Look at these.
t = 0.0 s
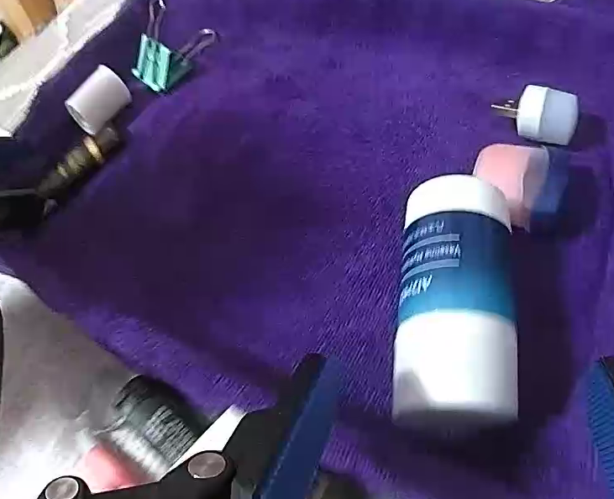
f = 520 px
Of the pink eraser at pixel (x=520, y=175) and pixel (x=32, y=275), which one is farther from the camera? Pixel (x=32, y=275).
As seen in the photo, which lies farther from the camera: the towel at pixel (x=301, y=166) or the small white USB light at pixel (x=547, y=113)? The towel.
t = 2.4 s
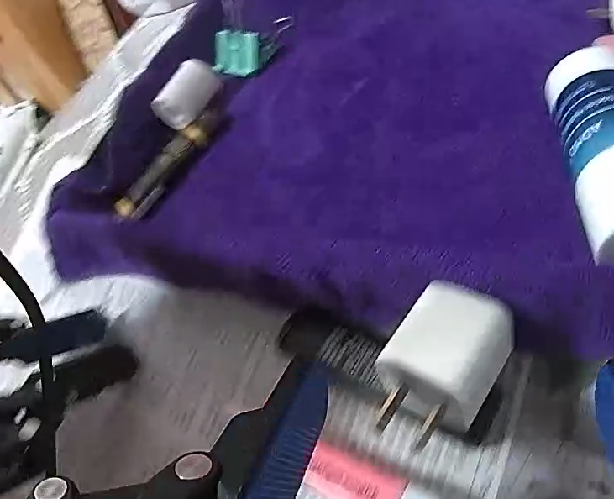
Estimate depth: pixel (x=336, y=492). 146 mm.
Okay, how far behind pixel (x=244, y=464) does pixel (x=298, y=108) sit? 182 mm.
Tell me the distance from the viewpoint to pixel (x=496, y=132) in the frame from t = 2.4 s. 195 mm.
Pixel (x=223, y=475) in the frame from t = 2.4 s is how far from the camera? 80 mm.
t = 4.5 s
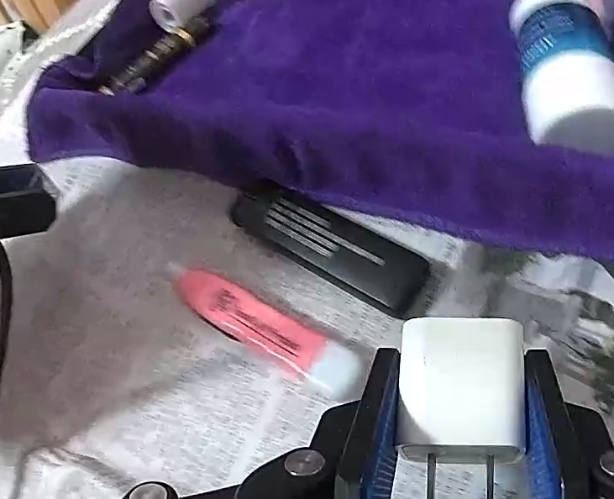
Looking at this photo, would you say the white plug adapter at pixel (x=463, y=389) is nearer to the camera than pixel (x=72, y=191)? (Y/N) Y.
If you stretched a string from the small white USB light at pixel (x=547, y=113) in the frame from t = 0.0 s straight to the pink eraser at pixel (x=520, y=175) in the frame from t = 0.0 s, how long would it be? 36 mm.
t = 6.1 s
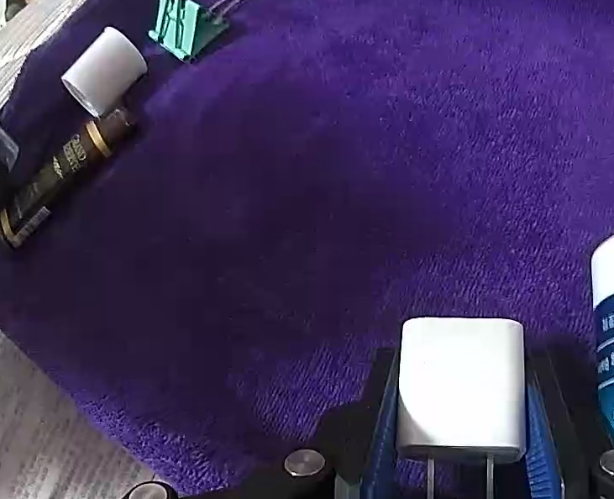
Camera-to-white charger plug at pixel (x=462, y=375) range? 99 mm.
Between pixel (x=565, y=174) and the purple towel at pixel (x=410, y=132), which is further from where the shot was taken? The purple towel at pixel (x=410, y=132).
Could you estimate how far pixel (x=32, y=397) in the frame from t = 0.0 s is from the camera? 217 mm.
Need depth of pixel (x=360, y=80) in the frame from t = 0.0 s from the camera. 250 mm.
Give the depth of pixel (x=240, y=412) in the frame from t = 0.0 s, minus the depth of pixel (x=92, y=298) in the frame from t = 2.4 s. -127 mm.
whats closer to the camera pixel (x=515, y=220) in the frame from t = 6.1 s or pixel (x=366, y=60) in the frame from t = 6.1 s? Pixel (x=515, y=220) in the frame from t = 6.1 s.
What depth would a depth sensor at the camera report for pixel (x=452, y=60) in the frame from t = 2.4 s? 232 mm.
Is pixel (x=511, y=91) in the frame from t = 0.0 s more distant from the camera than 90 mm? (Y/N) Y.
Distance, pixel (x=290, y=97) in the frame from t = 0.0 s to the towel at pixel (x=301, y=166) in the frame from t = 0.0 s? 50 mm.
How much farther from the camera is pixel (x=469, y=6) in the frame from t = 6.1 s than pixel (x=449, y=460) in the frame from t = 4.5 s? 79 mm.
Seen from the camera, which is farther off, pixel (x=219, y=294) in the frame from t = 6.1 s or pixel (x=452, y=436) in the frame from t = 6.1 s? Pixel (x=219, y=294) in the frame from t = 6.1 s.
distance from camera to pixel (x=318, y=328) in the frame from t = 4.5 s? 168 mm.
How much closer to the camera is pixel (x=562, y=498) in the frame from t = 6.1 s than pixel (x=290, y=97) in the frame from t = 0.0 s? 194 mm.
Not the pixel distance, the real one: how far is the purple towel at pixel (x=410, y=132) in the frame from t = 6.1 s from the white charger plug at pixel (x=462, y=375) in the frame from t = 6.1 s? 92 mm.
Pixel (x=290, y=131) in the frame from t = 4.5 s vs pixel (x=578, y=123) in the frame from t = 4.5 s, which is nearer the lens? Pixel (x=578, y=123) in the frame from t = 4.5 s.
